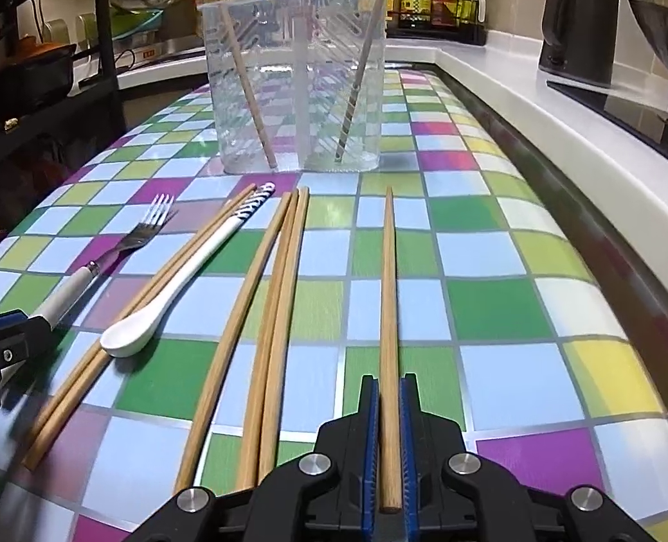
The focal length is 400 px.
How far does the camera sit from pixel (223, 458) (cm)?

13.2 centimeters

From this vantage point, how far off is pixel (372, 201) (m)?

0.280 meters

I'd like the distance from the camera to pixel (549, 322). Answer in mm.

173 millimeters

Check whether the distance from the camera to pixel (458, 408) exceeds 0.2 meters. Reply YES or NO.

NO

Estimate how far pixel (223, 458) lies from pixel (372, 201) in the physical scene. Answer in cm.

20.2 centimeters

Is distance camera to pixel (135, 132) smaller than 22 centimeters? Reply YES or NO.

NO

